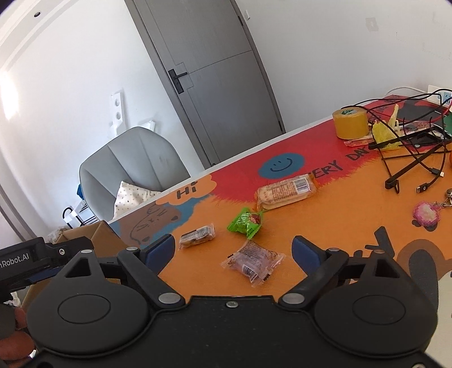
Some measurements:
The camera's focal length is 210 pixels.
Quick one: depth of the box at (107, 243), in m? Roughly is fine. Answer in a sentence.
Looking through the camera, the box at (107, 243) is about 0.27 metres away.
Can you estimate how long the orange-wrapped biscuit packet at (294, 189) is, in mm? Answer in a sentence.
The longest visible dimension of the orange-wrapped biscuit packet at (294, 189) is 94 millimetres.
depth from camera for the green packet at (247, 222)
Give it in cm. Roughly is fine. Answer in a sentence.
The camera is separated from the green packet at (247, 222) by 27 centimetres.
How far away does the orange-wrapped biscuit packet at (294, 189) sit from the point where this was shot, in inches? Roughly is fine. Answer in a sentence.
Seen from the camera, the orange-wrapped biscuit packet at (294, 189) lies at a depth of 12 inches.
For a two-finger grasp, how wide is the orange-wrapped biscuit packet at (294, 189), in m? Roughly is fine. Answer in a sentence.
The span of the orange-wrapped biscuit packet at (294, 189) from edge to edge is 0.04 metres.
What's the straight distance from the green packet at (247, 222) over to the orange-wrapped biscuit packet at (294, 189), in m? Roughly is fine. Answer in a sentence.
From the green packet at (247, 222) to the orange-wrapped biscuit packet at (294, 189) it is 0.09 metres.
